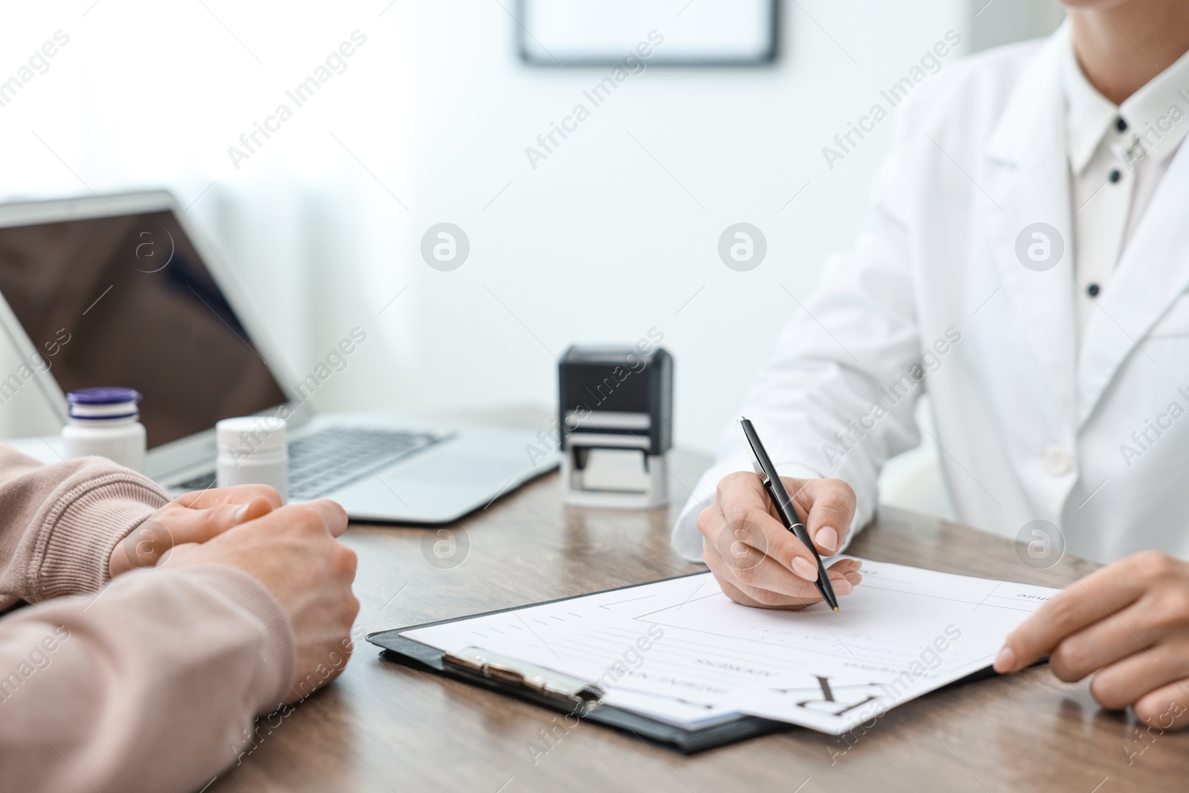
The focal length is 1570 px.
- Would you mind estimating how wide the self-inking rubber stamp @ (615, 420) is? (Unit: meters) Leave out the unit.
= 0.079
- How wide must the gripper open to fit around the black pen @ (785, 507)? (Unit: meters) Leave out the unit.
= 0.009
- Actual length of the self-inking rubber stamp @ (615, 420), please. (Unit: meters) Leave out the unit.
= 0.110
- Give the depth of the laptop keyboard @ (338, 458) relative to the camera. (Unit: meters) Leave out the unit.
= 1.181
